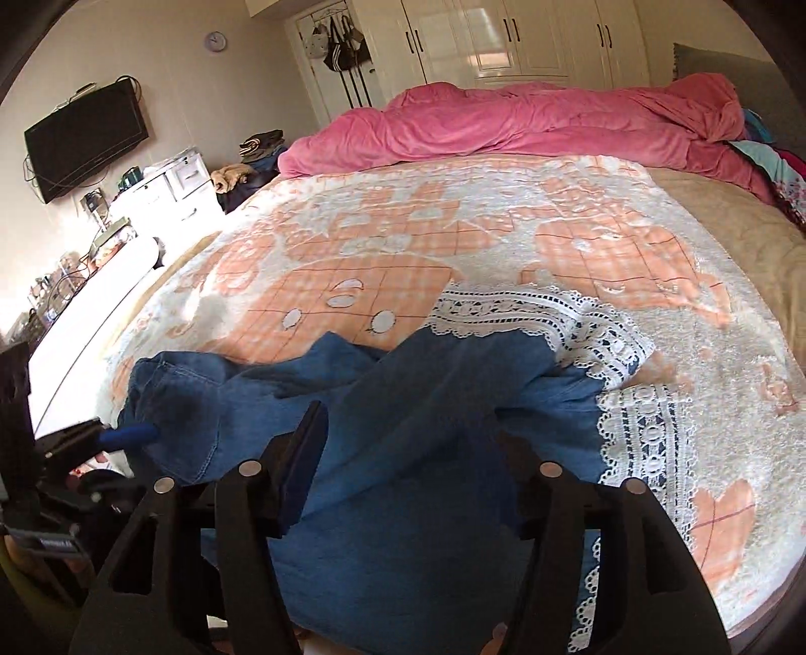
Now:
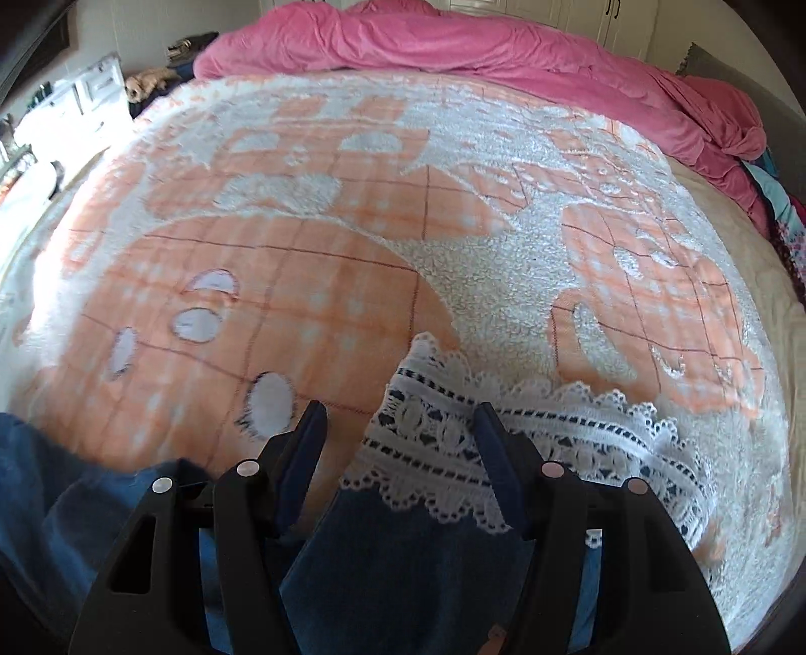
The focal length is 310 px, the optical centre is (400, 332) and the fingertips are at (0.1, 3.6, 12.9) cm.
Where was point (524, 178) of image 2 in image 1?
[514, 216]
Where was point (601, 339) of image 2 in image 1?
[552, 280]
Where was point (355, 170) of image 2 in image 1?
[419, 229]
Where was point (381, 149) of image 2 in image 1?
[432, 216]
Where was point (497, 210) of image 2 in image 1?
[495, 235]
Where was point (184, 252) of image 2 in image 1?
[328, 274]
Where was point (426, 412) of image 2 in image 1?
[453, 304]
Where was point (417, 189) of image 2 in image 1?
[452, 234]
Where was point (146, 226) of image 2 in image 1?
[294, 266]
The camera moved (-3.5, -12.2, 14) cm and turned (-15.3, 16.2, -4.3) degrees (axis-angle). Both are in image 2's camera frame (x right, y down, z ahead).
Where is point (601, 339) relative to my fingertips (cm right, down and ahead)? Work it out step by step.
Same point in image 1: (552, 280)
Lens distortion: noticeable, but triangulation still works here
With the camera's turn undone = (552, 280) rotated by (15.3, -16.2, 4.3) degrees = (467, 206)
Shift in x = 467 - 601 = -134 px
Pixels from centre = 467 - 400 = 67 px
Depth = (focal length · move right - pixels from centre · move ahead) / shift = (310 · (-3.5) - 67 · 14) / (-134) = (-1085 - 938) / (-134) = -2023 / (-134) = 15.1 cm
Right of the camera ≈ 11.6 cm
Down from the camera ≈ 0.4 cm
From the fingertips = (right, down, depth) - fingertips = (11.6, 0.4, 15.1) - (0.1, 3.6, 12.9) = (11.5, -3.2, 2.2) cm
If I closed now, would that point be between the fingertips? no
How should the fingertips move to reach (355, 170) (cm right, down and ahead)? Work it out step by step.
Same point in image 1: (419, 229)
Lens distortion: too large to triangulate
Estimated depth ≈ 21.1 cm
Right of the camera ≈ -3.4 cm
Down from the camera ≈ -12.4 cm
From the fingertips = (right, down, depth) - fingertips = (-3.4, -12.4, 21.1) - (0.1, 3.6, 12.9) = (-3.5, -16.0, 8.2) cm
If I closed now, would that point be between the fingertips? no
